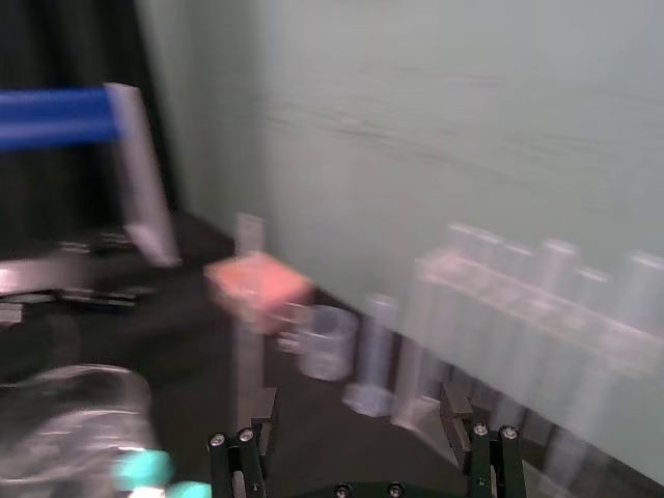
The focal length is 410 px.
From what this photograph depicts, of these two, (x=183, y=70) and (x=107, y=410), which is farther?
(x=183, y=70)

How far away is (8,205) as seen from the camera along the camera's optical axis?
104.2 centimetres

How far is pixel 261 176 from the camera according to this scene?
44.76 inches

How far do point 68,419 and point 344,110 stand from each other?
2.338 feet

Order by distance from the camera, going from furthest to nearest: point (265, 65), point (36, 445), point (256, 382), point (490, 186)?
point (265, 65), point (490, 186), point (256, 382), point (36, 445)

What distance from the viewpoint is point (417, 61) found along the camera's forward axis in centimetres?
68.6

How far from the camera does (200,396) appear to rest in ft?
1.443

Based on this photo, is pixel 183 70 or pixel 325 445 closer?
pixel 325 445

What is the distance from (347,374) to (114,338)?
0.300 m

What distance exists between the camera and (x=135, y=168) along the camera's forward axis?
630 mm

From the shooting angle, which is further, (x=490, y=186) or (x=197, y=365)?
(x=490, y=186)

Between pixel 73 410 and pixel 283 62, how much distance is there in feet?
2.727

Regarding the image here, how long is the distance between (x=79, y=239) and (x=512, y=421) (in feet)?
2.535

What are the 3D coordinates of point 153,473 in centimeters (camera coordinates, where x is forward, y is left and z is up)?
(33.3, 15.0, -17.9)

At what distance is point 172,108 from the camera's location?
137.9 centimetres

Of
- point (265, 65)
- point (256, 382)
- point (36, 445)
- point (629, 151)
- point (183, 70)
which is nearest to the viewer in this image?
point (36, 445)

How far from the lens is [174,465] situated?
36.9 cm

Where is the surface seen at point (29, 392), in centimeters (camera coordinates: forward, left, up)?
(28.8, 21.8, -9.8)

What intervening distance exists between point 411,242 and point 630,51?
45.0 centimetres

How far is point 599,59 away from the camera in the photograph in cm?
50.8

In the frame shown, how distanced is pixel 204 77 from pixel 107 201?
0.450 metres

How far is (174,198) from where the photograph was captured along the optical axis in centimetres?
104.5

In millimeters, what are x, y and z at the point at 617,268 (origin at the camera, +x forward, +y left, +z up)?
(564, -393, -18)
